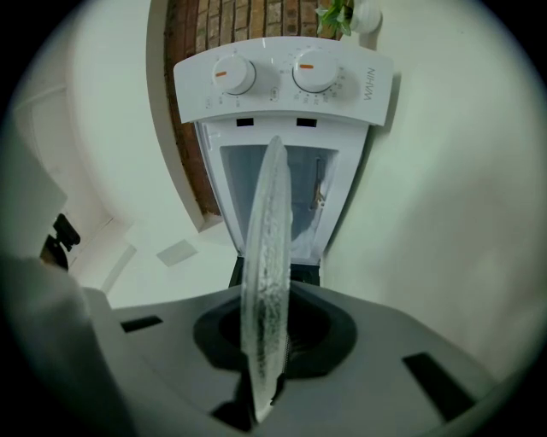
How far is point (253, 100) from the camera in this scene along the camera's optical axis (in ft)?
0.337

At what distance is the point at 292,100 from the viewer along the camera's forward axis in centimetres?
10.1

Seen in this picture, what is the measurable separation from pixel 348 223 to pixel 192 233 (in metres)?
0.841

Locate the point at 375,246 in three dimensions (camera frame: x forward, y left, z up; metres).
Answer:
(0.141, -0.124, -0.038)

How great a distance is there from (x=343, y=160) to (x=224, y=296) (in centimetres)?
20.5

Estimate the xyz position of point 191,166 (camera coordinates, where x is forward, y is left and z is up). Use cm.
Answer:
(58.9, 46.5, 27.4)

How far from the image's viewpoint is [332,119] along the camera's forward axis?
124 mm

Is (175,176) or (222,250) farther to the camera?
(222,250)

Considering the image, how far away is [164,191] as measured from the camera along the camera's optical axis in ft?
1.747

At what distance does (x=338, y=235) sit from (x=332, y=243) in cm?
3.6

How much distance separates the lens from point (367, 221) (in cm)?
16.5

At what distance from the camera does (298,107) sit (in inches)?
4.16

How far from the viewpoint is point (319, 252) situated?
313mm

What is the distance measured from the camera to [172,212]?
630mm

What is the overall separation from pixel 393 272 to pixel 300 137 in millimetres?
193

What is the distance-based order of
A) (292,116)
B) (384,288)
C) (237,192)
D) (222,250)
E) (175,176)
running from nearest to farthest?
1. (384,288)
2. (292,116)
3. (237,192)
4. (175,176)
5. (222,250)

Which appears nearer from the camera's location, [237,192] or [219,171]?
[219,171]
